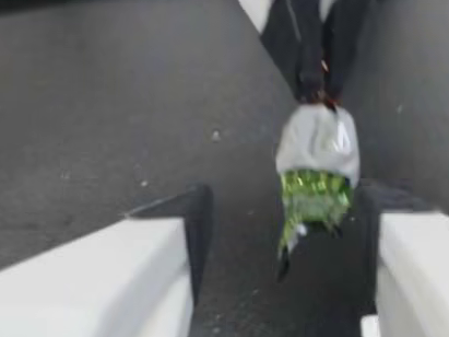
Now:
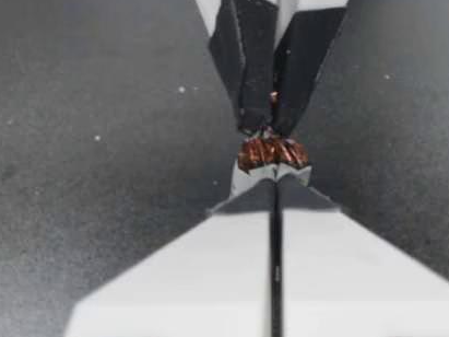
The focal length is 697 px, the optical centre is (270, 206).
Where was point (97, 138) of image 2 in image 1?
[144, 183]
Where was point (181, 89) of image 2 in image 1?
[216, 133]
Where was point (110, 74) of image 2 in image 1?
[151, 128]
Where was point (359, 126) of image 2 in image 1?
[380, 152]
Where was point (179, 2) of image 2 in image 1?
[208, 60]
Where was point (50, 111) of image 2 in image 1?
[100, 164]
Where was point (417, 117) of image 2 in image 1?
[432, 139]
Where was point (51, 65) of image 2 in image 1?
[99, 124]
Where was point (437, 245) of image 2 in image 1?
out of view
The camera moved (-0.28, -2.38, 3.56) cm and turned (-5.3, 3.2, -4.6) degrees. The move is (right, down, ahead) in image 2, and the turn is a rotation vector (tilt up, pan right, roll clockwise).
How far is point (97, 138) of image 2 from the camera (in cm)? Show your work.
In image 1: (144, 183)
Lens distortion: small
Without the rotation = (144, 183) rotated by (5.3, -3.2, 4.6) degrees = (107, 106)
Parallax in y = 106 - 138 = -32 px
Pixels from centre = 106 - 206 = -100 px
Depth = (focal length * move down - pixels from centre * move ahead) / parallax = (697 * (-2.38) - (-100) * 3.56) / (-32) = (-1658.86 - (-356)) / (-32) = -1302.86 / (-32) = 40.7 cm
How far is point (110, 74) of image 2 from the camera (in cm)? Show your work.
In image 1: (151, 128)
Lens distortion: small
Without the rotation = (151, 128) rotated by (5.3, -3.2, 4.6) degrees = (118, 49)
Parallax in y = 49 - 74 = -25 px
Pixels from centre = 49 - 206 = -157 px
Depth = (focal length * move down - pixels from centre * move ahead) / parallax = (697 * (-2.38) - (-157) * 3.56) / (-25) = (-1658.86 - (-558.92)) / (-25) = -1099.94 / (-25) = 44.0 cm
